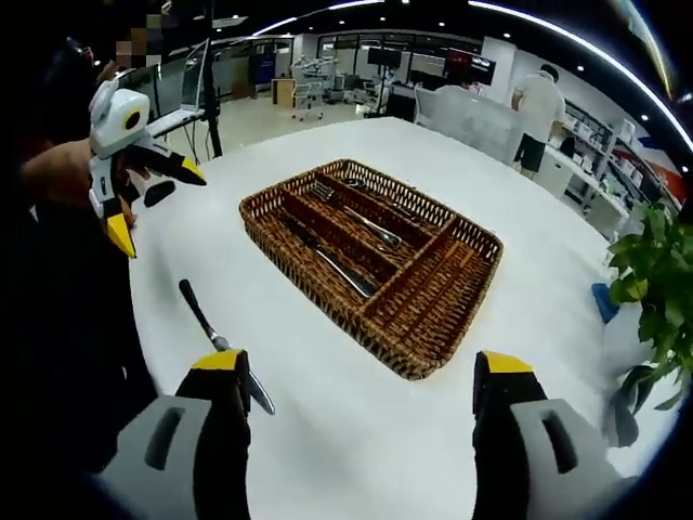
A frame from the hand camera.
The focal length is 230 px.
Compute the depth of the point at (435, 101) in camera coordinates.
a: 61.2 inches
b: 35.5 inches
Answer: b: 35.5 inches
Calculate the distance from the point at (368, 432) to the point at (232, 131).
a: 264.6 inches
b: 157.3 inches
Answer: b: 157.3 inches
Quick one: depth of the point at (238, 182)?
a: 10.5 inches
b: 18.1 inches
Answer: b: 18.1 inches
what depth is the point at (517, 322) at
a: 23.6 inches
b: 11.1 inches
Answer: b: 11.1 inches
